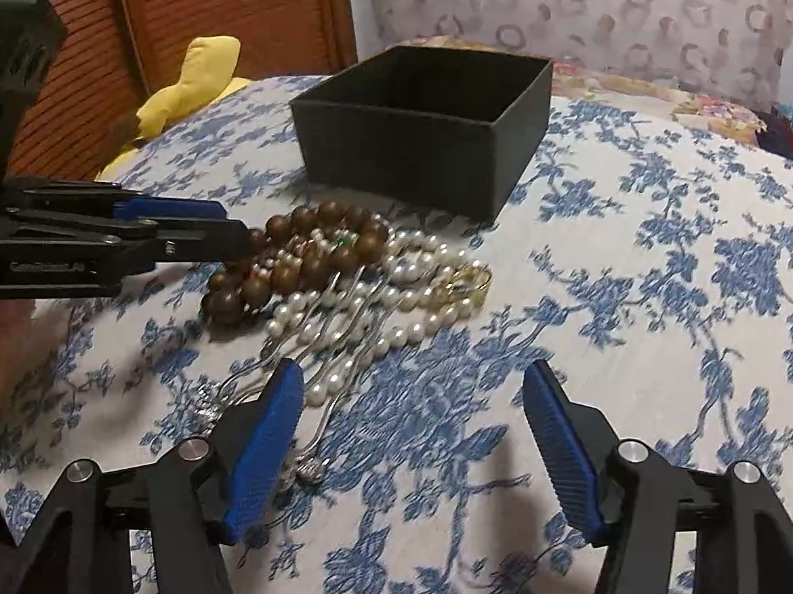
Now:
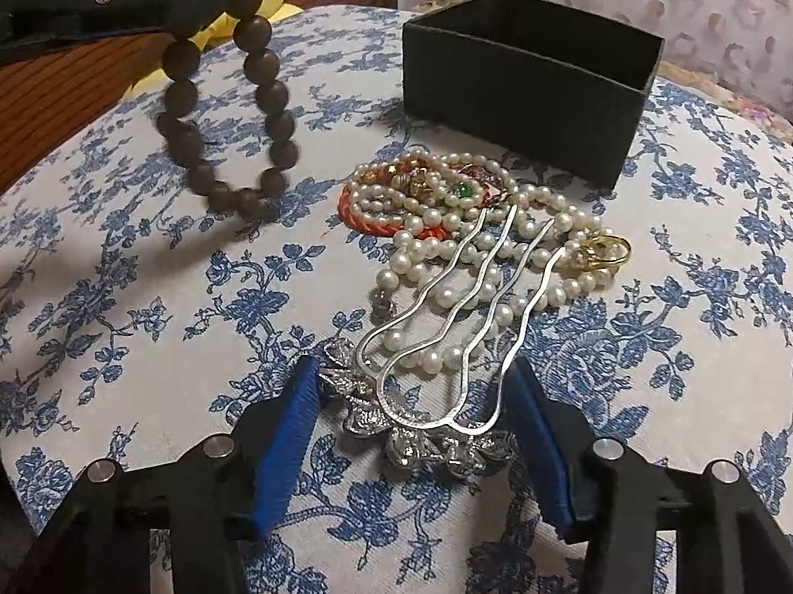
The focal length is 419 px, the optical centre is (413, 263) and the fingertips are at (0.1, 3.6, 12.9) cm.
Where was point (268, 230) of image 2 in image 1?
[188, 299]
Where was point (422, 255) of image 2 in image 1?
[301, 306]
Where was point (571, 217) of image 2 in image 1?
[434, 255]
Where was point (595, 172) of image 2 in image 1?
[477, 207]
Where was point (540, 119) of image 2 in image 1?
[414, 168]
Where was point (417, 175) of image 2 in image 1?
[303, 236]
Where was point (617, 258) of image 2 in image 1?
[478, 288]
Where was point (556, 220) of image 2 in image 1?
[419, 261]
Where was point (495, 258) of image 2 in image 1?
[366, 303]
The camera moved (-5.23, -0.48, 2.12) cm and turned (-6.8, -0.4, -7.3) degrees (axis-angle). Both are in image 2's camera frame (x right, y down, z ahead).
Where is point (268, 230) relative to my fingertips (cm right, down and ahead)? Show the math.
Match in image 1: (188, 299)
Lens distortion: too large to triangulate
Depth ≈ 17.4 cm
Right of the camera ≈ -6.3 cm
Down from the camera ≈ -1.4 cm
From the fingertips = (right, down, depth) - fingertips = (-6.3, -1.4, 17.4) - (0.1, 3.6, 12.9) = (-6.4, -5.0, 4.5) cm
Between the fingers? no
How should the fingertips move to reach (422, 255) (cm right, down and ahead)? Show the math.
Match in image 1: (301, 306)
Lens distortion: small
With the camera's turn undone = (301, 306) rotated by (6.8, 0.4, 7.3) degrees = (303, 242)
Parallax in x = 303 - 422 = -119 px
Pixels from centre = 303 - 413 = -110 px
Depth = (focal length × move right - pixels from centre × move ahead) / parallax = (419 × (-5.23) - (-110) × 2.12) / (-119) = (-2191.37 - (-233.2)) / (-119) = -1958.17 / (-119) = 16.5 cm
Right of the camera = (x - centre x) × depth / focal length = (422 - 413) × 16.5 / 419 = 0.4 cm
Down from the camera = (y - centre y) × depth / focal length = (255 - 263) × 16.5 / 419 = -0.3 cm
From the fingertips = (right, down, depth) - fingertips = (0.4, -0.3, 16.5) - (0.1, 3.6, 12.9) = (0.3, -3.9, 3.6) cm
Between the fingers? no
